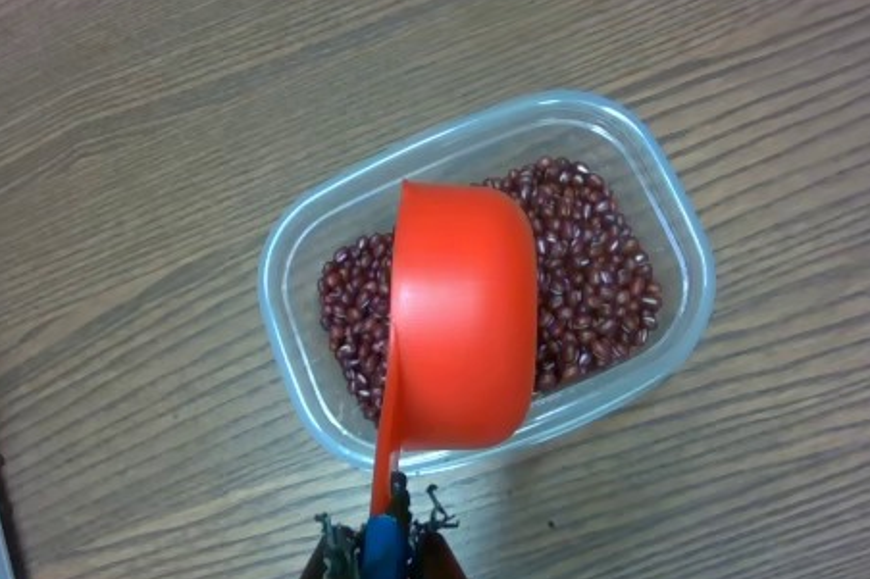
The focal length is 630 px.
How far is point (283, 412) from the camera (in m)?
0.30
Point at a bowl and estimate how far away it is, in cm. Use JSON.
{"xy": [559, 124], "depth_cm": 23.9}
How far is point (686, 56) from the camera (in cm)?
30.2
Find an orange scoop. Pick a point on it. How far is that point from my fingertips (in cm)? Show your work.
Where the fingertips would meet: pixel (401, 563), depth ≈ 9.5 cm
Orange scoop: pixel (460, 349), depth ≈ 9.8 cm
Ahead = object depth − fingertip depth = 9.8 − 9.5 = 0.3 cm
Right of the fingertips ≈ 0.9 cm
Down from the fingertips ≈ -3.2 cm
Straight-line distance = √(ahead² + right² + down²) = √(0.3² + 0.9² + (-3.2)²) = 3.3 cm
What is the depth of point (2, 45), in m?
0.36
